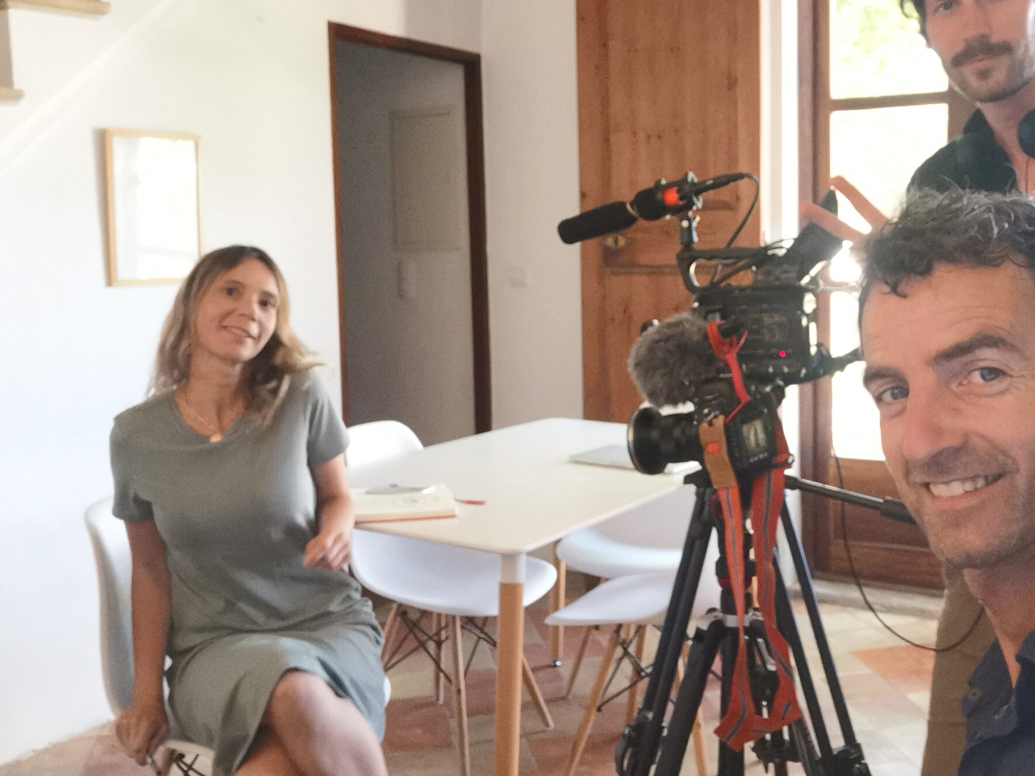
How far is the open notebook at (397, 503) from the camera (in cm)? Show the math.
Edges: (353, 506), (454, 499)
True size ≈ 21.6 cm
Size in the image = √((454 − 353)² + (506 − 499)²) = 101 px
Focal length ≈ 1010 px
Depth = focal length × true size / size in the image = 1010 × 21.6 / 101 = 216.0 cm
